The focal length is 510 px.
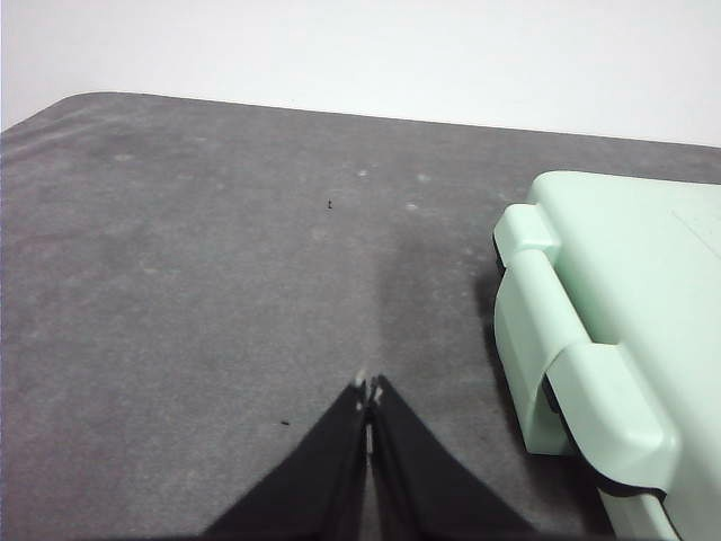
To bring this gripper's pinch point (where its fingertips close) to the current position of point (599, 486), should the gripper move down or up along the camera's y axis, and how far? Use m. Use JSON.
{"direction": "down", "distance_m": 0.046}

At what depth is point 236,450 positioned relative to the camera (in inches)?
9.49

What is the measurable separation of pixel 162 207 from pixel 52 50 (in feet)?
1.28

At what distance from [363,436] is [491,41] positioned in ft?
2.12

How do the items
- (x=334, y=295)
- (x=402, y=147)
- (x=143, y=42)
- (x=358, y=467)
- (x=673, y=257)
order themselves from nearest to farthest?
1. (x=358, y=467)
2. (x=673, y=257)
3. (x=334, y=295)
4. (x=402, y=147)
5. (x=143, y=42)

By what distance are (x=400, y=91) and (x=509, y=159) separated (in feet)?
0.60

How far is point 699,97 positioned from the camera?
2.227 feet

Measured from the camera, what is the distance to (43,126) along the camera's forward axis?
1.830 ft

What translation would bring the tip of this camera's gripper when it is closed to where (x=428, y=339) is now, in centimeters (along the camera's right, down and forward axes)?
(3.6, 1.3, 19.5)

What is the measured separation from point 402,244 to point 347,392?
308mm

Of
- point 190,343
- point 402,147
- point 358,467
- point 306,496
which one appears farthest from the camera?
point 402,147

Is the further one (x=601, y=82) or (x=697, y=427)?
(x=601, y=82)

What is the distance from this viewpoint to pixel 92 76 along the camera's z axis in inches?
26.18

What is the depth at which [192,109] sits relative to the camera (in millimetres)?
650

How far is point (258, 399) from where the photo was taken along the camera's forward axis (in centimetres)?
26.8

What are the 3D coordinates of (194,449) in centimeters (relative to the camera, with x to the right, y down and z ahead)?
(-8.1, 8.3, 24.0)

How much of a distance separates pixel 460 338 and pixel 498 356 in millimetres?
26

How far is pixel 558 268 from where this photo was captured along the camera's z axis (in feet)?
0.88

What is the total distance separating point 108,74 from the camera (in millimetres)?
665

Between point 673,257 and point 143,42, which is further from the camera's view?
point 143,42

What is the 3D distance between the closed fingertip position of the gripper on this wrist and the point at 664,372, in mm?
121

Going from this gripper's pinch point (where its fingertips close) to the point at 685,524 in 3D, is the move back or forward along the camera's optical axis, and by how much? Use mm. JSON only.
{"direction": "forward", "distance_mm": 39}

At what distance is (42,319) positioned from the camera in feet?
1.00

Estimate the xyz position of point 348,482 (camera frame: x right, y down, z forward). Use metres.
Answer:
(-0.003, 0.036, 0.088)

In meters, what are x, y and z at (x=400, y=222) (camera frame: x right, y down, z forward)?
(0.027, -0.042, 0.444)

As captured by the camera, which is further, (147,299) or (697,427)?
(147,299)

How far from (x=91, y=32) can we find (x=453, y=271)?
56.2 centimetres
